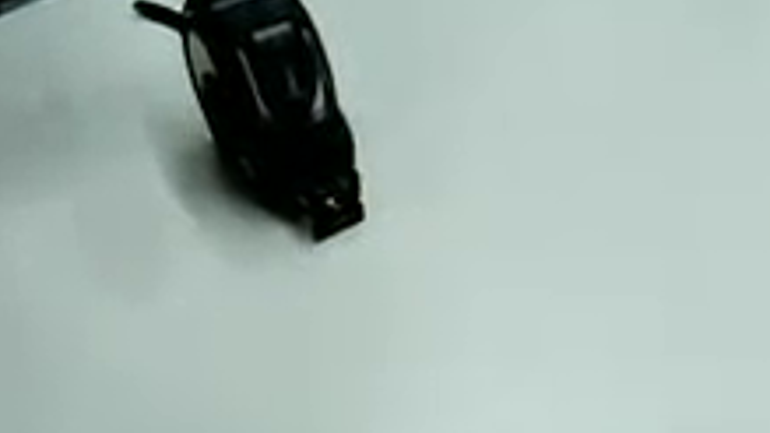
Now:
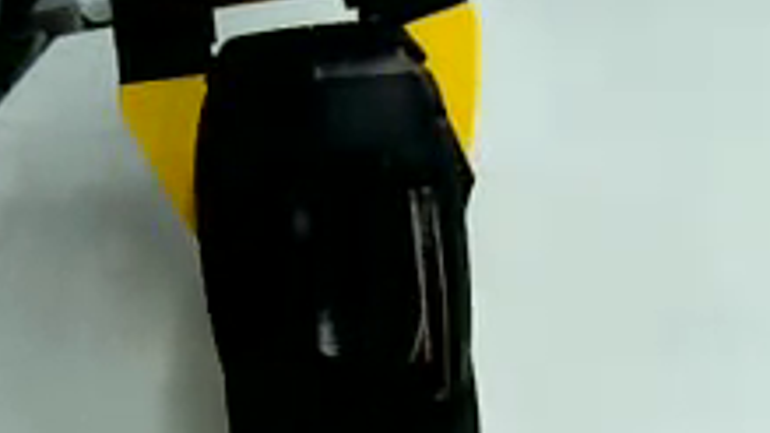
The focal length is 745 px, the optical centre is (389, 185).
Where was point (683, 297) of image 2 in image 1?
[426, 80]
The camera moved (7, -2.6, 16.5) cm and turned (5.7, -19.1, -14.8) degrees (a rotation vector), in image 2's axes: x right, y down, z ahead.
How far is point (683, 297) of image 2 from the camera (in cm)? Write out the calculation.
In image 1: (426, 80)
Lens distortion: too large to triangulate
Depth by eye: about 19.4 cm
